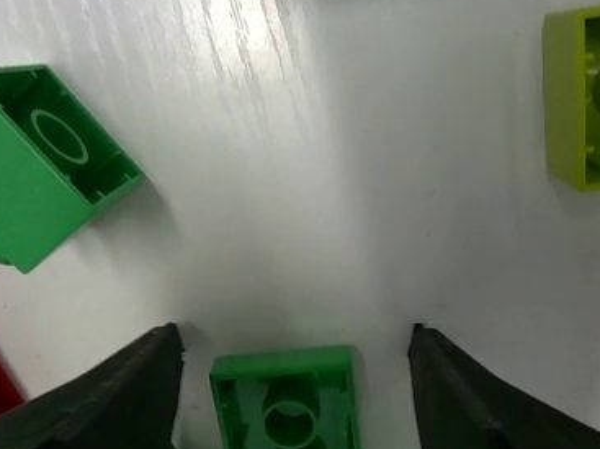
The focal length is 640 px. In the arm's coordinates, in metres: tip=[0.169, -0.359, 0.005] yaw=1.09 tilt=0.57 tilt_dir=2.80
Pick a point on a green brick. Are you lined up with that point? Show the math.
Green brick: at (5, 147)
Spot straight below the gripper: (292, 343)
Offset right in the picture ≈ -0.045 m
Offset up in the picture ≈ 0.049 m
Picture right, in the arm's axes = (cos(yaw), sin(yaw)) = (cos(1.09), sin(1.09)) = (0.462, 0.887)
Picture up, in the arm's axes = (-sin(yaw), cos(yaw)) = (-0.887, 0.462)
Move = offset right × picture right + offset up × picture up = -0.045 × (0.462, 0.887) + 0.049 × (-0.887, 0.462) = (-0.064, -0.017) m
Target = tip + move = (0.169, -0.359) + (-0.064, -0.017) = (0.105, -0.376) m
Length of the move = √((-0.064)² + (-0.017)²) = 0.066 m
Lined up (within 0.02 m)? 0.066 ≥ 0.02, so no
